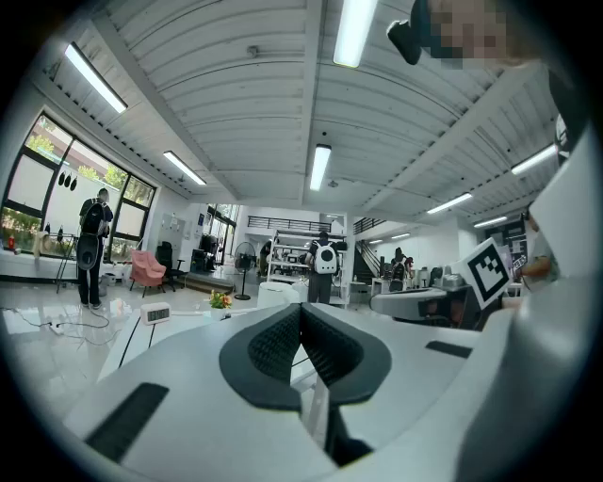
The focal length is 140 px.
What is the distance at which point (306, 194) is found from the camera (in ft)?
12.178

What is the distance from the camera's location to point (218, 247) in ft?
14.422

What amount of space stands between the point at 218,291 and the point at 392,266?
4393mm

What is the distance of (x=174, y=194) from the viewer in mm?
3318

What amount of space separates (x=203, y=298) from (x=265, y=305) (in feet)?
9.981

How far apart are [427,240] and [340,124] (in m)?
5.237

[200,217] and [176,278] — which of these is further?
[200,217]

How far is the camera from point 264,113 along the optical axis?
1447mm

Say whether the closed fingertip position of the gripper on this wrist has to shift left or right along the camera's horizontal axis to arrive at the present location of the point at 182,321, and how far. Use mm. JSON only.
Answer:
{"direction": "left", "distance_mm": 523}

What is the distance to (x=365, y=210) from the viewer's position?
4.025 m

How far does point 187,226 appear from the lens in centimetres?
366.2

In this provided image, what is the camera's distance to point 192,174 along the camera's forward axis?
224.4 centimetres

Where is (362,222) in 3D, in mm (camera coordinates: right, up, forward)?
(2430, 558, 5252)

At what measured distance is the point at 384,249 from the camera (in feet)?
17.554

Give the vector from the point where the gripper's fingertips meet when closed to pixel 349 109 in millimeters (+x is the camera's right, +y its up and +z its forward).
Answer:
(576, 1566, 1188)

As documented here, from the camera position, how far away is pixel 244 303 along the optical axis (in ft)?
9.491

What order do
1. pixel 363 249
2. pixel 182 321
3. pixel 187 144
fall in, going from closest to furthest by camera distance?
pixel 182 321, pixel 187 144, pixel 363 249

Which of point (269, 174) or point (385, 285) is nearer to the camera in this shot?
point (269, 174)

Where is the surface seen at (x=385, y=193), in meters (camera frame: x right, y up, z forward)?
(1.969, 0.998, 2.894)

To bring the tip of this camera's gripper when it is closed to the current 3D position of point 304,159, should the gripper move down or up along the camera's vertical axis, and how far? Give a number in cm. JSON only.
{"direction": "up", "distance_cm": 128.8}

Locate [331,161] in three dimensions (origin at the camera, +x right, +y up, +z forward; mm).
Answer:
(556, 1341, 2316)

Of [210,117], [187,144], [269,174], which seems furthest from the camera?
[269,174]

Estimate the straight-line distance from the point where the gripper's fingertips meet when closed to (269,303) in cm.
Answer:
45.5

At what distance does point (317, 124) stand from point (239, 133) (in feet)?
3.804

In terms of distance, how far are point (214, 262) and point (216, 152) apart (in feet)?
11.872

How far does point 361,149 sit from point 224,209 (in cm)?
441.5

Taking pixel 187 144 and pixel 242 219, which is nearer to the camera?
pixel 187 144
